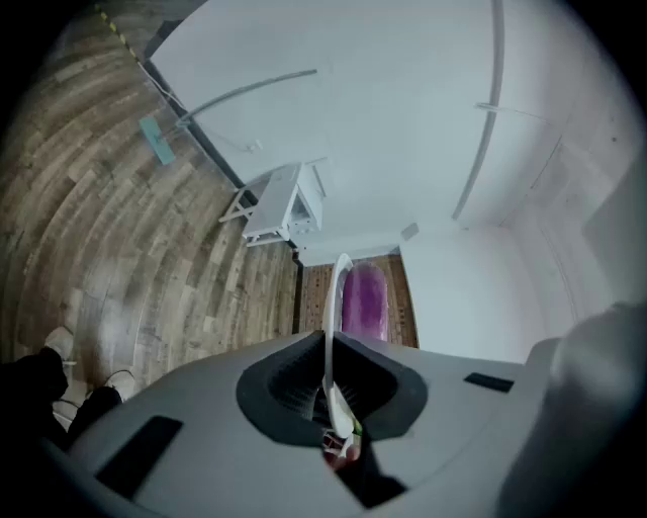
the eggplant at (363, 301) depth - 12.3 centimetres
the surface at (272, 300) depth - 153.3 centimetres
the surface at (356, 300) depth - 12.4 centimetres
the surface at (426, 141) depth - 80.5 centimetres
